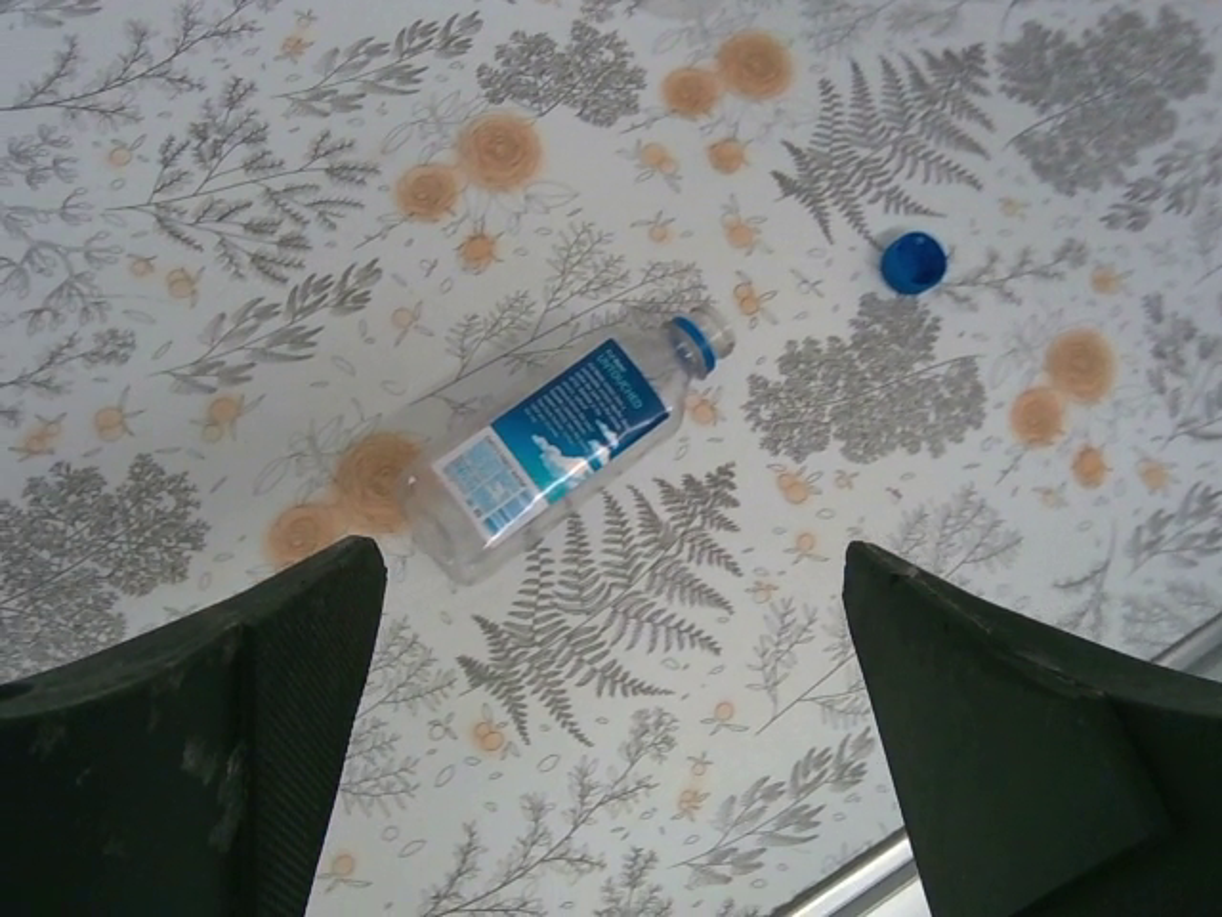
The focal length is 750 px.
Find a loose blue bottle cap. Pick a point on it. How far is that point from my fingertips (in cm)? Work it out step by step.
Where the fingertips would meet: pixel (610, 554), depth: about 14.9 cm
Loose blue bottle cap: pixel (915, 260), depth: about 38.5 cm
Forward = object depth - fingertip depth = 38.5 - 14.9 = 23.6 cm
Right of the fingertips: about 16.0 cm
Down from the fingertips: about -12.2 cm
Distance = sqrt(forward^2 + right^2 + down^2) = sqrt(23.6^2 + 16.0^2 + (-12.2)^2) = 31.0 cm
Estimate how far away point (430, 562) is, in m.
0.338
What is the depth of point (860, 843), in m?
0.347
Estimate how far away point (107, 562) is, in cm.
31.8
